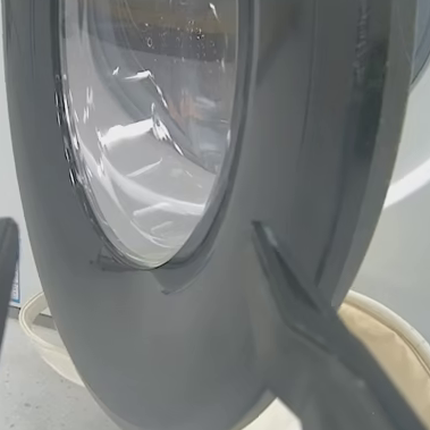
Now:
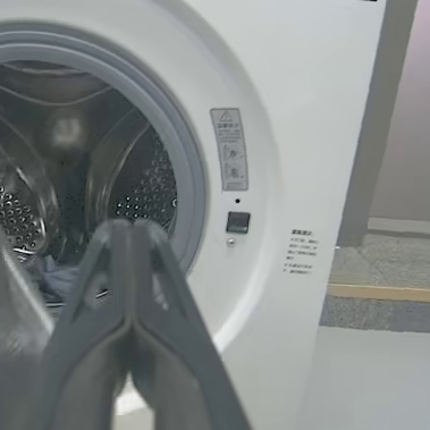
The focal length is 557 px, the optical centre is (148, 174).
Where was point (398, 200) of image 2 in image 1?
out of view
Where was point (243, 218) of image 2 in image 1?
out of view
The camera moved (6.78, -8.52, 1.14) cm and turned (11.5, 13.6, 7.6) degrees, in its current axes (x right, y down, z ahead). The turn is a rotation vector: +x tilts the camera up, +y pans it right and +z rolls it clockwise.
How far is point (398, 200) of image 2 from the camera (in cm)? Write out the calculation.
In image 1: out of view, so can't triangulate
Depth by eye ≈ 148.4 cm
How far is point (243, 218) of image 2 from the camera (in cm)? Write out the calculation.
In image 1: out of view, so can't triangulate
Depth by eye ≈ 55.3 cm
